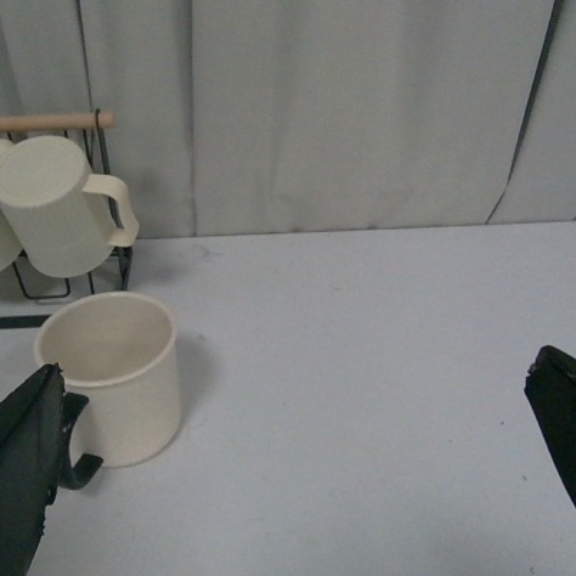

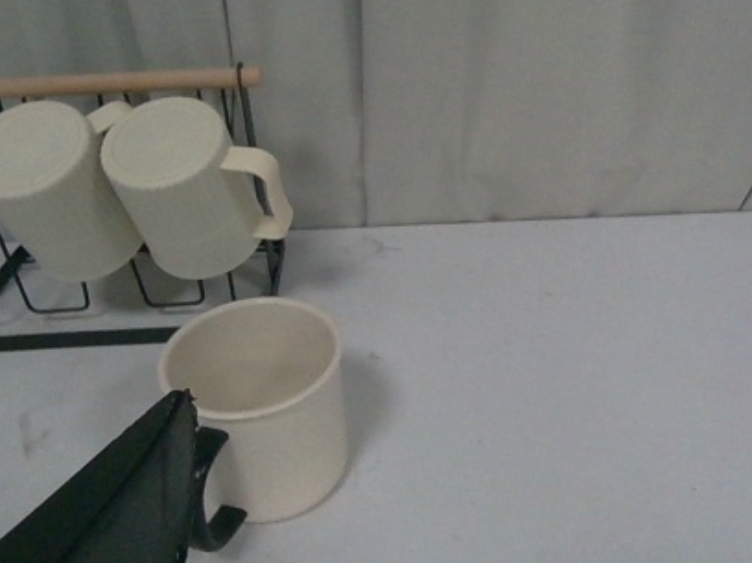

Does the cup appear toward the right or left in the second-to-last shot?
Left.

